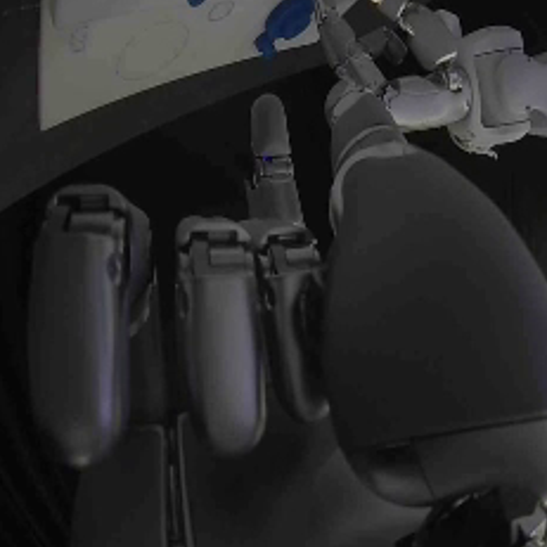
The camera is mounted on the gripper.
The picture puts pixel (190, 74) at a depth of 12in.
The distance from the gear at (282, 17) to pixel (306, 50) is 8in.
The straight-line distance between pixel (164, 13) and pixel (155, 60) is 2in.
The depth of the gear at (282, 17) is 11in.
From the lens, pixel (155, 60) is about 9in away.
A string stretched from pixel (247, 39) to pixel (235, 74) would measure 3in.
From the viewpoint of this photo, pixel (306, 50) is 18in away.
